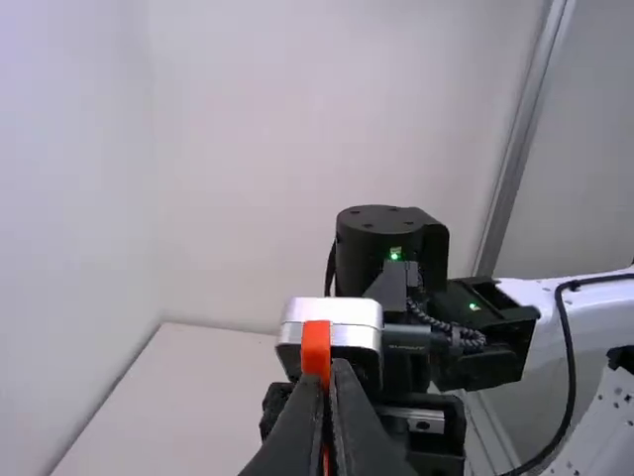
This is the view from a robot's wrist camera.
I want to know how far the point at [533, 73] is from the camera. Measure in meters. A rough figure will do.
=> About 0.76 m.
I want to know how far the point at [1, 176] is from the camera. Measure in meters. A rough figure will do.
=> About 0.48 m.
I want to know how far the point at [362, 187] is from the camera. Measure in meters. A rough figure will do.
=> About 0.90 m.
